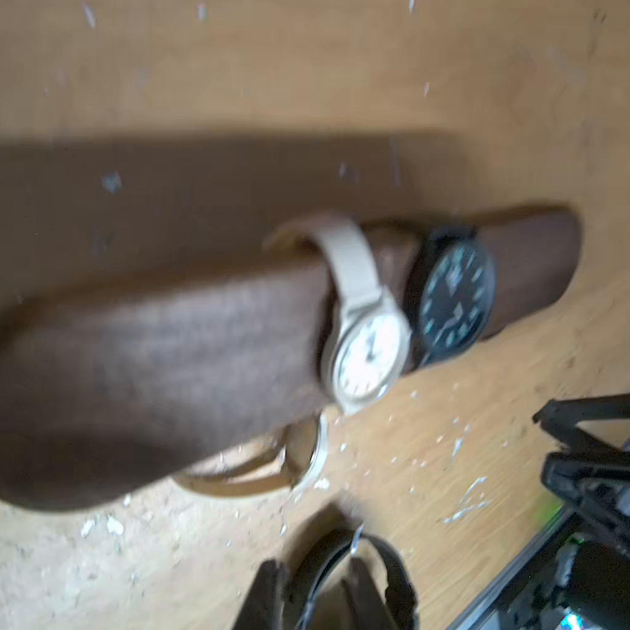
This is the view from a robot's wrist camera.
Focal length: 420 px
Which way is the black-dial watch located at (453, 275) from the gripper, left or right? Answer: Right
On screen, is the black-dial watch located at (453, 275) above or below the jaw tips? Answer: Above
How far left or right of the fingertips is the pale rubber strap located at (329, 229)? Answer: 0.7 cm to the right
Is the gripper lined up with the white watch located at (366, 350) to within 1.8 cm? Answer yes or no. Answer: No
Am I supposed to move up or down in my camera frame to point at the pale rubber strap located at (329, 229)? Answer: Up
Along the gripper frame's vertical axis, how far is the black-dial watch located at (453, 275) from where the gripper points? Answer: 4.5 cm up
